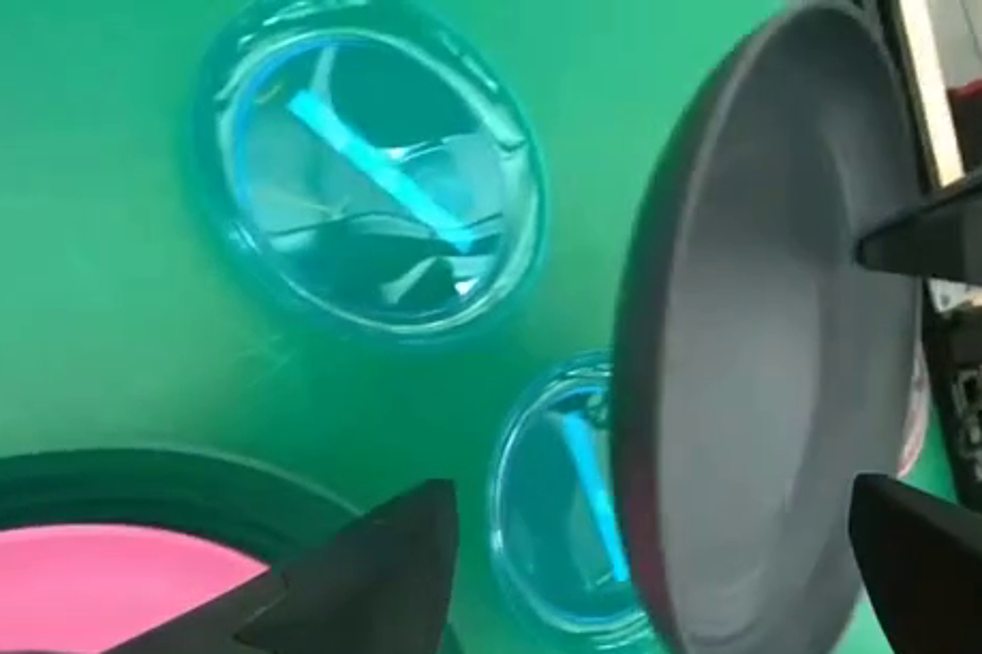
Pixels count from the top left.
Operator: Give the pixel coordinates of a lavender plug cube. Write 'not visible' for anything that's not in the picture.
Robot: not visible
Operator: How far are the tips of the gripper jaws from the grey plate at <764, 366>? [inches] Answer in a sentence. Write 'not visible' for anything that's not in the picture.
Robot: The distance separating the grey plate at <764, 366> from the fingertips is 5.6 inches.
